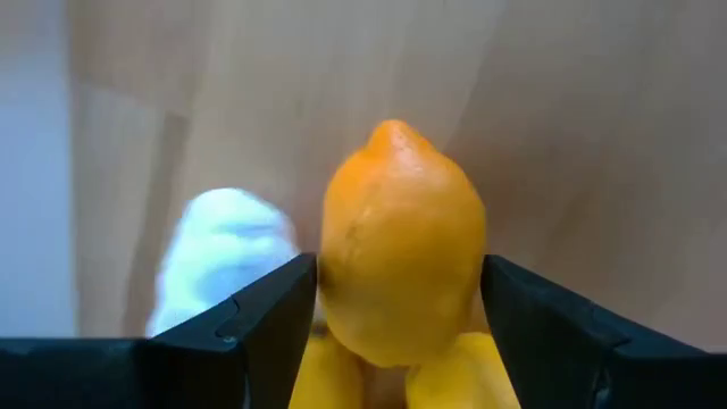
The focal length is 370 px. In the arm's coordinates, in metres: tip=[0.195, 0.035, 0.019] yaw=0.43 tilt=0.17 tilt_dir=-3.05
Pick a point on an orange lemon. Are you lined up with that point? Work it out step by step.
Orange lemon: at (397, 238)
Where the gripper would land: (400, 272)
Error right in the image ≈ 0.000 m
Error up in the image ≈ 0.015 m
Image right, in the arm's axes = (cos(yaw), sin(yaw)) = (cos(0.43), sin(0.43)) = (0.909, 0.417)
Image up, in the arm's axes = (-sin(yaw), cos(yaw)) = (-0.417, 0.909)
Move = error right · image right + error up · image up = 0.000 · (0.909, 0.417) + 0.015 · (-0.417, 0.909) = (-0.006, 0.014) m
Target = tip + move = (0.195, 0.035) + (-0.006, 0.014) = (0.189, 0.049) m
Distance to move = √((-0.006)² + 0.014²) = 0.015 m
Lined up (within 0.02 m)? 0.015 < 0.02, so yes
